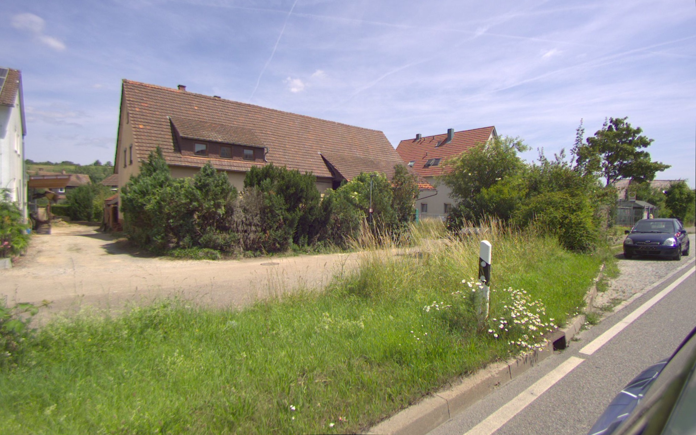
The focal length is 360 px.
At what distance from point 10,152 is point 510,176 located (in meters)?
23.8

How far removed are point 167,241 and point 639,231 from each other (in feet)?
63.2

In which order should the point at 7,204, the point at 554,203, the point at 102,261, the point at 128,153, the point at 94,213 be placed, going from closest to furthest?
the point at 554,203
the point at 102,261
the point at 7,204
the point at 128,153
the point at 94,213

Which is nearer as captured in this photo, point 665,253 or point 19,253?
point 665,253

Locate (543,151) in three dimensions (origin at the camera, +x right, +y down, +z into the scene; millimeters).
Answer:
(7543, -2253, 13583)

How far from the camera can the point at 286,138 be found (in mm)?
29662

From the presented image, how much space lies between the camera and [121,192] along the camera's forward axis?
60.4ft

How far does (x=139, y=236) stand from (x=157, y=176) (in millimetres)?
2808

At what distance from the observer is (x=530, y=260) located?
9.61m

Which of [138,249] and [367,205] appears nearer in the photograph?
[138,249]

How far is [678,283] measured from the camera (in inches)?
322

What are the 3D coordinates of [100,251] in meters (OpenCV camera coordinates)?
(-11.50, 1.72, 17.05)

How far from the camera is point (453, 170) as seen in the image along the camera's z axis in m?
17.5

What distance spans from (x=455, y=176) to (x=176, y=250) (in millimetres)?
13230

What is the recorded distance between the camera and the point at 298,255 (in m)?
17.2

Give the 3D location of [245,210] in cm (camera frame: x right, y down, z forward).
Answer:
(-452, -13, 1656)

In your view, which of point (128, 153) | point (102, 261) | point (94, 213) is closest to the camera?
point (102, 261)

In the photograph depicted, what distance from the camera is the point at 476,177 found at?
18.2 metres

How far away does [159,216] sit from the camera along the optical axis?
593 inches

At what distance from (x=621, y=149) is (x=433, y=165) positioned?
2262cm

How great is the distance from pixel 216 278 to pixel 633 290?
1074 centimetres

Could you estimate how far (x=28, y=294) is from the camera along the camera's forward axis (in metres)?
9.00

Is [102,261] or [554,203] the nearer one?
[554,203]
